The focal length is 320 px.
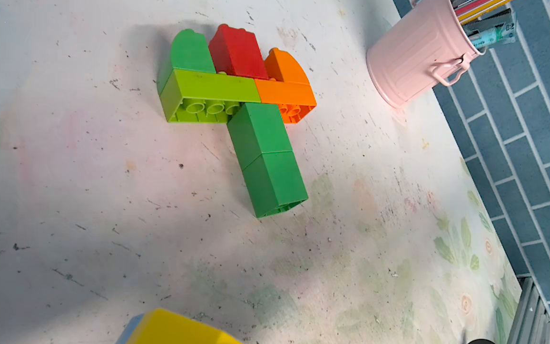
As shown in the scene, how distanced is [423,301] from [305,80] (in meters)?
0.268

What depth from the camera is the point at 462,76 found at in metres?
0.590

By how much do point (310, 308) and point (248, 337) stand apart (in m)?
0.062

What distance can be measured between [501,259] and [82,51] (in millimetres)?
646

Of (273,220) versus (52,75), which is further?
(273,220)

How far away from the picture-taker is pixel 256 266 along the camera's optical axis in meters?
0.244

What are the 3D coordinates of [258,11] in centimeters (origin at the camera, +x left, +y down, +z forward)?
(1.4, -14.7, 35.6)

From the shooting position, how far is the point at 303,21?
0.398 metres

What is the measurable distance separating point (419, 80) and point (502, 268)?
1.174 ft

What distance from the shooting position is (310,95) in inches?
12.01

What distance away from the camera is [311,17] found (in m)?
0.412

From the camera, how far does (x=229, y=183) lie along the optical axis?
10.22 inches

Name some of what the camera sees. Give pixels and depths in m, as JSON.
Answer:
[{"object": "pink cup", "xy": [412, 58], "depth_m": 0.408}]

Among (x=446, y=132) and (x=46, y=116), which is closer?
(x=46, y=116)

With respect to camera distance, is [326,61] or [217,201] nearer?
[217,201]

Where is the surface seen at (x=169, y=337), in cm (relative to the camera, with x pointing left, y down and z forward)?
(2.7, 4.0, 8.1)

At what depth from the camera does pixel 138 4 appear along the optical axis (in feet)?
0.907

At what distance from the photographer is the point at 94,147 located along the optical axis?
8.50 inches
